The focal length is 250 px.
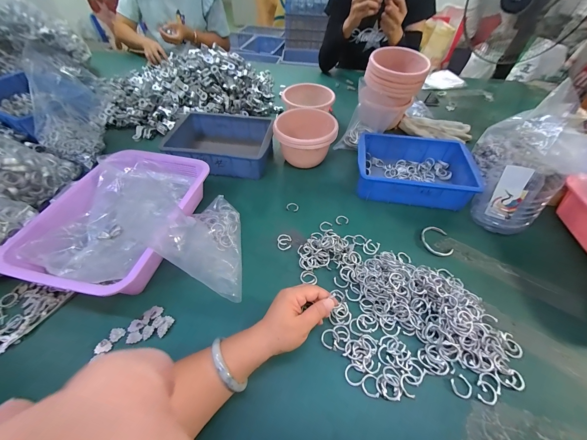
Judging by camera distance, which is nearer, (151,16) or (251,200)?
(251,200)

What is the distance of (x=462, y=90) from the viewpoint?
900 millimetres

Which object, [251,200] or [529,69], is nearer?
[251,200]

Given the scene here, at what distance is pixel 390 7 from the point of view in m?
0.70

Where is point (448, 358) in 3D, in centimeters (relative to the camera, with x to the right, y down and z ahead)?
(21.9, 19.5, 34.8)

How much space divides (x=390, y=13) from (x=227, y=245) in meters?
0.80

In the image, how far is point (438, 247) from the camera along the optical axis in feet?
1.55

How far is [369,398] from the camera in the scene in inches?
12.62

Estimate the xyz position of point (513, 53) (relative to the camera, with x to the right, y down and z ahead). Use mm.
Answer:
(869, -659, 977)

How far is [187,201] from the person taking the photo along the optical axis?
436 mm

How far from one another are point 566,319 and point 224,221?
59.0 centimetres

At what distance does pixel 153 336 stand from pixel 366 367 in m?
0.31

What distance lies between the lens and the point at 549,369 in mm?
345

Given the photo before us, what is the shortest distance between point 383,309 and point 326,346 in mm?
104

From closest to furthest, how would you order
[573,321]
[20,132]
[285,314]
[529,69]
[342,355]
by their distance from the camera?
[285,314], [342,355], [573,321], [20,132], [529,69]

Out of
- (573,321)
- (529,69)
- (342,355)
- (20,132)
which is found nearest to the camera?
(342,355)

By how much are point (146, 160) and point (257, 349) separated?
1.516ft

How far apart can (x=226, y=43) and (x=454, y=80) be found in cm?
100.7

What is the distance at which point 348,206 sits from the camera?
54.4 centimetres

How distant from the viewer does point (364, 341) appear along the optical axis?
360 millimetres

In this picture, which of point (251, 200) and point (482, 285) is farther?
point (251, 200)

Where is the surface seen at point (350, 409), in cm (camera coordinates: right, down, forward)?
(7.3, 24.2, 31.5)

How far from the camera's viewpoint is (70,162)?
1.898 ft
